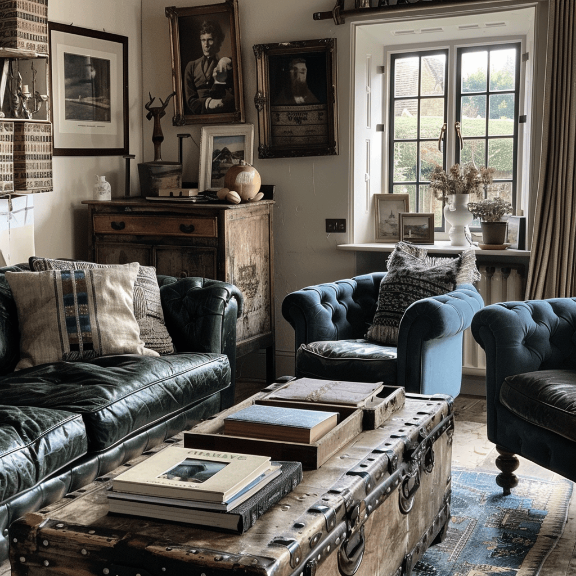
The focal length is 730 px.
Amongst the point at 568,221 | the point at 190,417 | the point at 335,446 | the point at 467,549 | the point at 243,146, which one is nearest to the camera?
the point at 335,446

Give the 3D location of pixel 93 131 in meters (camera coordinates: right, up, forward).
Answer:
(-1.19, 0.96, 4.48)

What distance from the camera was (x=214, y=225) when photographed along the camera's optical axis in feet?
13.2

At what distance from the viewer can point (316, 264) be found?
4.59 metres

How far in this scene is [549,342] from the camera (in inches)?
112

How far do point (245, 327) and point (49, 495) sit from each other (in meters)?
2.09

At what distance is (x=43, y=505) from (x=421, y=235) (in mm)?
2924

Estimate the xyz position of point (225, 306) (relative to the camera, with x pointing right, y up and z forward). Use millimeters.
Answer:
(-285, -84, 3350)

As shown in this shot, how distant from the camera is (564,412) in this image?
237 cm

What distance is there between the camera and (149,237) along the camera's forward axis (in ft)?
13.8

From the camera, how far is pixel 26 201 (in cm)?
391

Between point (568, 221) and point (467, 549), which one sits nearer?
point (467, 549)

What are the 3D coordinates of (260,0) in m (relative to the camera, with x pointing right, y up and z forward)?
(-0.17, 1.77, 4.50)

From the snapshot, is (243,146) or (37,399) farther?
(243,146)

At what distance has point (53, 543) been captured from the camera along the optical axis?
1.43 metres

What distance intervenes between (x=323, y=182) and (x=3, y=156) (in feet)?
6.18

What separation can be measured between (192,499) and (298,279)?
3241 millimetres

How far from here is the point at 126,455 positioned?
103 inches

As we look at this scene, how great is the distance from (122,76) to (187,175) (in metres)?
0.75

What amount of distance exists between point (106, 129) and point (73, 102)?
31 cm

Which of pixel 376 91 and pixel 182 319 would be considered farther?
pixel 376 91

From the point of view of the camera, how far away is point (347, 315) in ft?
12.3

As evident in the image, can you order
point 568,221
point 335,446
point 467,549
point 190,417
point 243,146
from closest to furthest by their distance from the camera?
point 335,446
point 467,549
point 190,417
point 568,221
point 243,146
